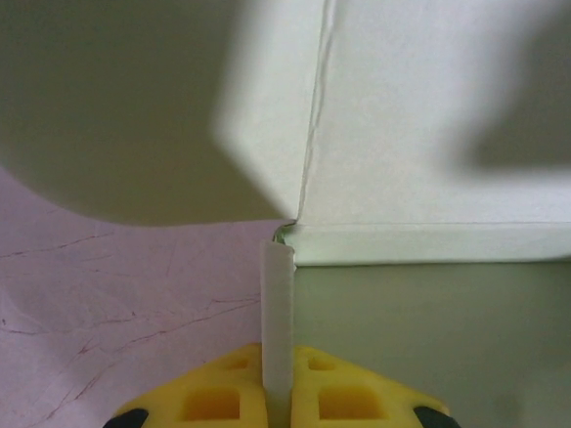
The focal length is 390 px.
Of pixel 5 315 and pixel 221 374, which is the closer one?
pixel 221 374

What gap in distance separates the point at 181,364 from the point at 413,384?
6.6 centimetres

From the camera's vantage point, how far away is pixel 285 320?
7.4 centimetres

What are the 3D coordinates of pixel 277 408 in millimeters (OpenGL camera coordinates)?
(-1, -35, -68)

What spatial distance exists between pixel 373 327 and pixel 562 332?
0.185 feet

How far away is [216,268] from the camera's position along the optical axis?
114 millimetres

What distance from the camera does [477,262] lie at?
0.119 meters

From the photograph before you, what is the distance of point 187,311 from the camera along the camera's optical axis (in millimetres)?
111

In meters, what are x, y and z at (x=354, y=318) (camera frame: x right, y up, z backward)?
(0.020, -0.030, -0.112)

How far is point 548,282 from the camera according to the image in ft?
0.385

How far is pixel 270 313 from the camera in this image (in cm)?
7.4

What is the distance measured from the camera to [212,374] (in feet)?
0.242

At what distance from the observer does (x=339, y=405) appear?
7.1 centimetres

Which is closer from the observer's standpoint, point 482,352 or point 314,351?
point 314,351

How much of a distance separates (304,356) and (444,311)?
0.053 metres

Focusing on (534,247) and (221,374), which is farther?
(534,247)

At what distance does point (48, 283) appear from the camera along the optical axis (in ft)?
0.362

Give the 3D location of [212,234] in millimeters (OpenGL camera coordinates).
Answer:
(-22, -6, -116)

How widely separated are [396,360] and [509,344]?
3.4cm

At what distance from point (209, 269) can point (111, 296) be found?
3.0 centimetres
